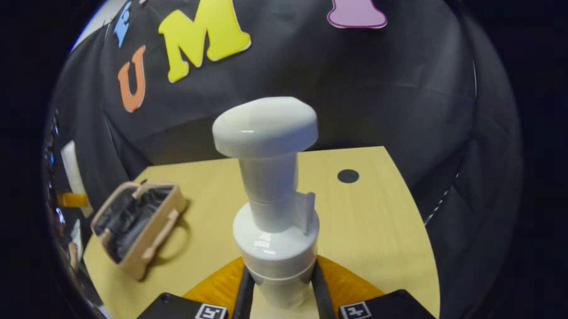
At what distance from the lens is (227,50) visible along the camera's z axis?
1.772ft

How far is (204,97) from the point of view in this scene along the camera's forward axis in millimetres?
646

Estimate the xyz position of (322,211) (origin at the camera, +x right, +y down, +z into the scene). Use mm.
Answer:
(86, 128, 434)

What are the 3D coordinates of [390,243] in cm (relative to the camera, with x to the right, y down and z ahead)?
(20.0, 16.9, 31.6)

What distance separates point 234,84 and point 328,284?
64.3 cm

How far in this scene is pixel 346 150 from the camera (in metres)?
0.645

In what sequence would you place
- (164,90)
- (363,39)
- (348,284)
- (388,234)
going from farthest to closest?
(164,90) > (363,39) > (388,234) > (348,284)

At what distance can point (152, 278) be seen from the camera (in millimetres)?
320

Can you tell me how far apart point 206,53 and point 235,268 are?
2.241 ft

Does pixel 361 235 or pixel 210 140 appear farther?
pixel 210 140

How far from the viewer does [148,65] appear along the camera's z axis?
1.937 ft

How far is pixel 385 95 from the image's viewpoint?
55.3 centimetres

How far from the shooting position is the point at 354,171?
54.0cm

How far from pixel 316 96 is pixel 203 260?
1.885 feet

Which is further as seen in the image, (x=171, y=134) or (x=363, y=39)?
(x=171, y=134)

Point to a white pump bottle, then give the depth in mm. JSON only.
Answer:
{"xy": [272, 207], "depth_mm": 83}

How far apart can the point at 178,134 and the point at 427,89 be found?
913 millimetres

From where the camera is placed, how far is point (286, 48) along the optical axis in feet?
1.696
